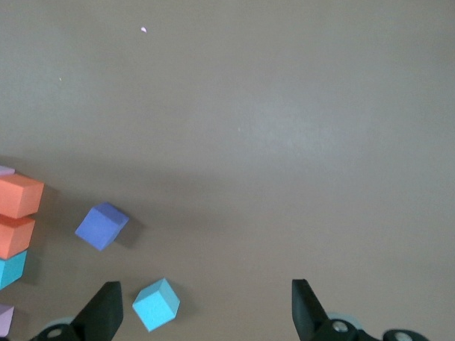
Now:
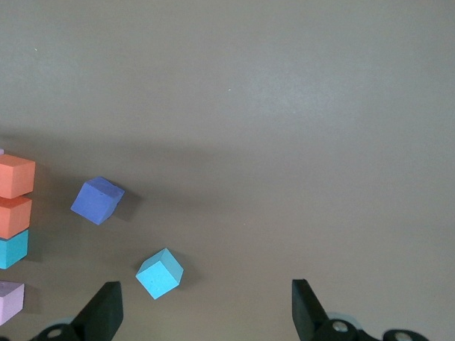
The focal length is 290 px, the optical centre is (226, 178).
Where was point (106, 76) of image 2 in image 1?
[123, 108]
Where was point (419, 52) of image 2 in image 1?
[414, 109]
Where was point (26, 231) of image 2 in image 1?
[25, 252]
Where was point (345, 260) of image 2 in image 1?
[341, 302]
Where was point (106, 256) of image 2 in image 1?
[103, 283]
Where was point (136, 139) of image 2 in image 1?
[146, 168]
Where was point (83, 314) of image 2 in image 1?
on the gripper
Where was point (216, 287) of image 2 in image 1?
[211, 322]
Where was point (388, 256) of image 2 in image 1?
[383, 300]
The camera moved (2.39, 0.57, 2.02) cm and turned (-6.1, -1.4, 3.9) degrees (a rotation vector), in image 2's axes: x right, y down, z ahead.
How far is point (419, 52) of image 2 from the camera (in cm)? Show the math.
Match in image 1: (414, 109)
Lens distortion: small
With the camera's turn undone = (414, 109) rotated by (6.1, 1.4, -3.9) degrees = (425, 60)
Parallax in y = 60 − 52 = 8 px, too small to triangulate
Depth by eye ≈ 49.4 cm
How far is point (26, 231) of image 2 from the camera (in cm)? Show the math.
Match in image 1: (25, 252)
Lens distortion: small
With the camera's turn undone = (25, 252) rotated by (6.1, 1.4, -3.9) degrees = (44, 232)
Parallax in x = 44 − 26 = 18 px
Pixels from centre = 44 − 226 = -182 px
Depth = (focal length × move right − pixels from centre × move ahead) ÷ parallax = (290 × 2.39 − (-182) × 2.02) ÷ 18 = (693.1 − (-367.64)) ÷ 18 = 1060.74 ÷ 18 = 58.9 cm
